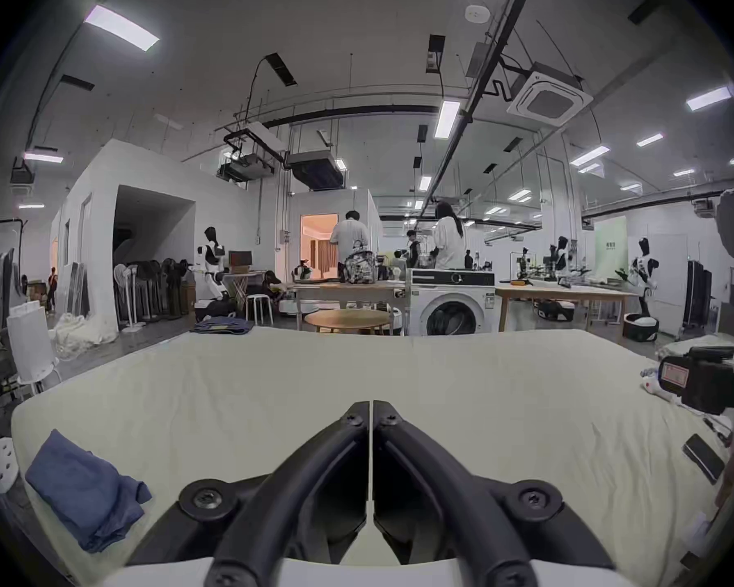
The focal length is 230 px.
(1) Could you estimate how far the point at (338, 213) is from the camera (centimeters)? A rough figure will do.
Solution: Approximately 640 cm.
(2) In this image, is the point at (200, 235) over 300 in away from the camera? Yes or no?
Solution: No
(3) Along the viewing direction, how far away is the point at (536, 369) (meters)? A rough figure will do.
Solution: I'd say 0.59 m.
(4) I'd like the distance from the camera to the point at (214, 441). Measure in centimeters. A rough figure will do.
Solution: 30 cm, roughly.
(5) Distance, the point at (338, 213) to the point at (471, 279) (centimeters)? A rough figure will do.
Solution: About 562 cm.
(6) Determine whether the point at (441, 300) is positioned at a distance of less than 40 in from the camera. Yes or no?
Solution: No
